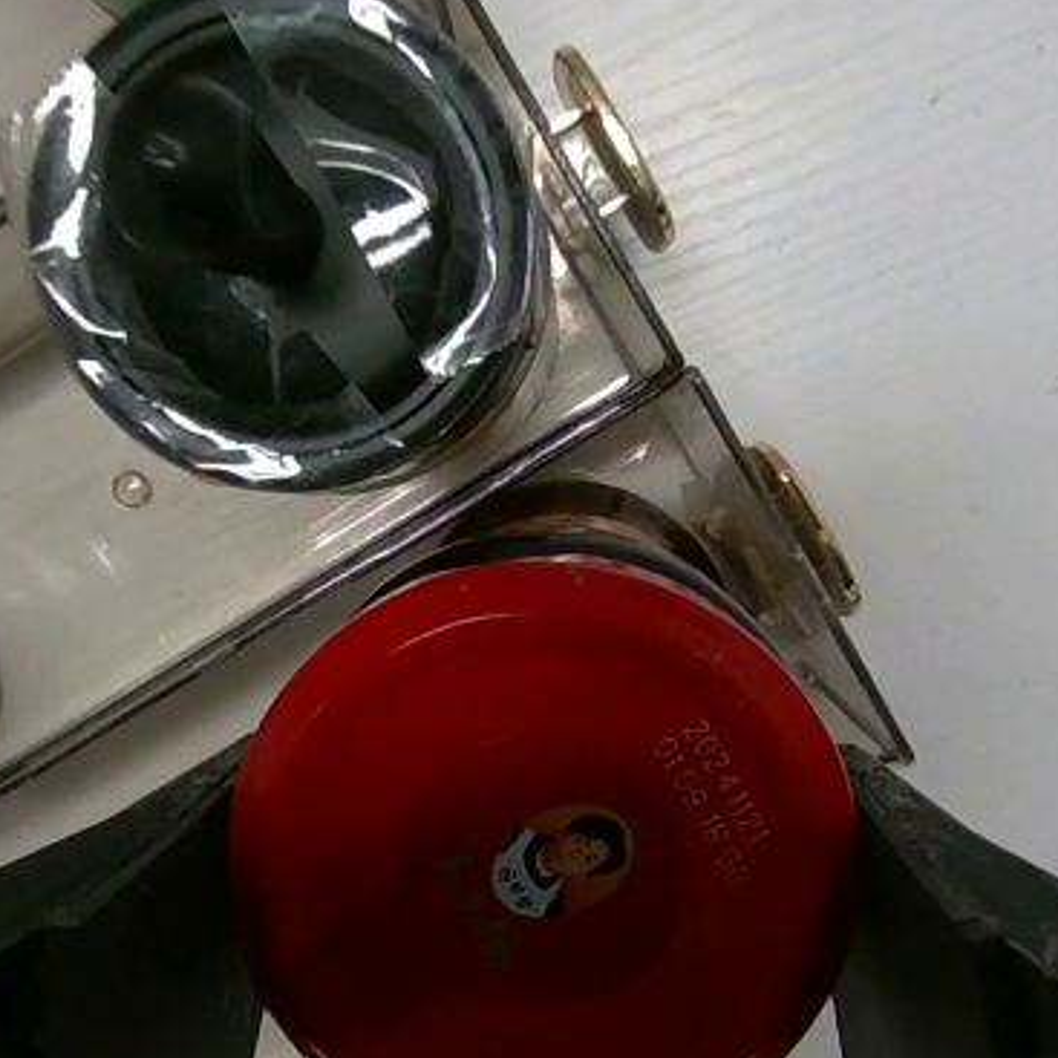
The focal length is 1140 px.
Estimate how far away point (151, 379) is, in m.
0.14
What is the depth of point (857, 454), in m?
0.25
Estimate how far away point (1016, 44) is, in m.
0.24
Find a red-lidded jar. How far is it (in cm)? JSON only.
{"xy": [543, 811], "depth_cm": 11.5}
